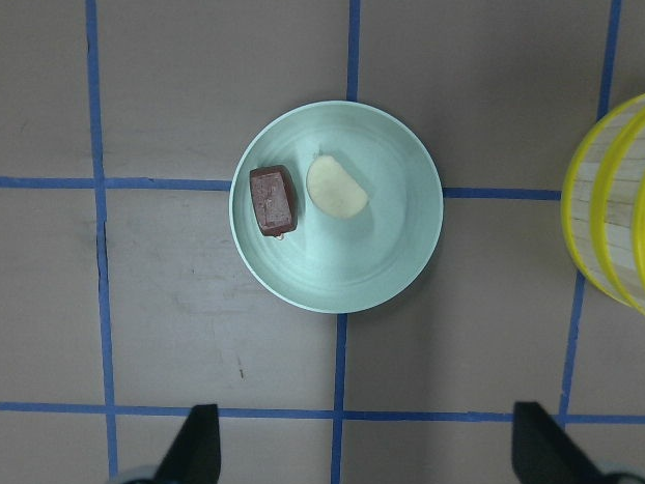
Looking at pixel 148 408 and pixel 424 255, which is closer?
pixel 424 255

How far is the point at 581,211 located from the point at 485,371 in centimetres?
19.0

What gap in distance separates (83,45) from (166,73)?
80 mm

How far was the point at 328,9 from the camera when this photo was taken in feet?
1.446

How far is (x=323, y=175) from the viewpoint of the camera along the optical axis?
1.411ft

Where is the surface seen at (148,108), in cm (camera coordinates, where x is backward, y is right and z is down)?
(-45.6, -16.5, -12.7)

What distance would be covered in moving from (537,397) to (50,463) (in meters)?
0.529

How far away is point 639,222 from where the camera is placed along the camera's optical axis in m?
0.349

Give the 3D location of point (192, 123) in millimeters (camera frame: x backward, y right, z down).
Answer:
(-458, -124, -113)

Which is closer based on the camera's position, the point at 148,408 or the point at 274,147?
the point at 274,147

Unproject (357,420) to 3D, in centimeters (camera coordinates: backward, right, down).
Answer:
(-51.2, 3.7, 19.0)

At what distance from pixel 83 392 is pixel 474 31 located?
533 mm

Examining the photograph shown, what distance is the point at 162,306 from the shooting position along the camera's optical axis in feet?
1.606

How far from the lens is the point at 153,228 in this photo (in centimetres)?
47.6

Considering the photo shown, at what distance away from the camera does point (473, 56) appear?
44.8cm

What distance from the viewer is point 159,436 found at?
1.690ft

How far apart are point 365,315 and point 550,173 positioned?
0.230 metres

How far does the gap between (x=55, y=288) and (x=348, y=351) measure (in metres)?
0.305

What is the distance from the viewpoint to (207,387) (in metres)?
0.505

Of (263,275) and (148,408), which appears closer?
(263,275)

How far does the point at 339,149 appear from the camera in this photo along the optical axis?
0.461 metres
